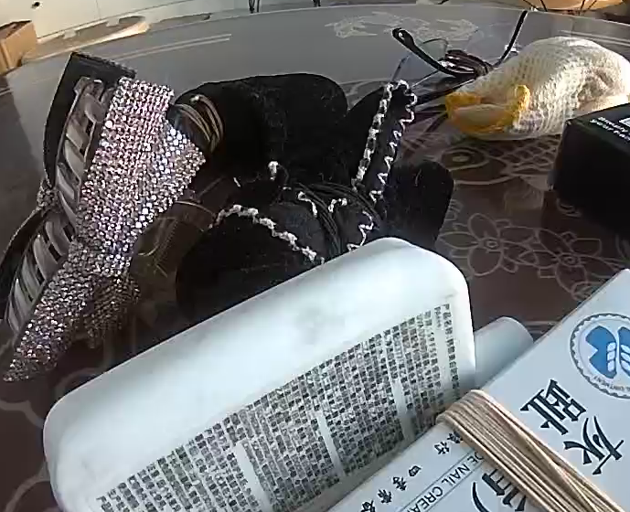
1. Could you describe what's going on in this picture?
A collection of small items is crowded together on a dark, patterned table. There is a sparkly rhinestone bow clip, some black fabric accessories with light trim, a white container covered in small print, and a white box with rubber bands around it. Farther back are a pale knitted item with a yellow edge and part of a black box.
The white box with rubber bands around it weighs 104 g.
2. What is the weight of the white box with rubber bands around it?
104 g
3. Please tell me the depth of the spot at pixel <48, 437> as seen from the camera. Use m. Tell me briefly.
0.087 m or so.
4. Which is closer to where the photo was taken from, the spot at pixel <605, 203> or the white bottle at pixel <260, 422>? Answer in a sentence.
The nearer one is the white bottle at pixel <260, 422>.
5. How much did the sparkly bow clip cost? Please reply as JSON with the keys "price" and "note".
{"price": null, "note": "The photo doesn't show what the clip cost."}
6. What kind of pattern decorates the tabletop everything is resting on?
A floral pattern
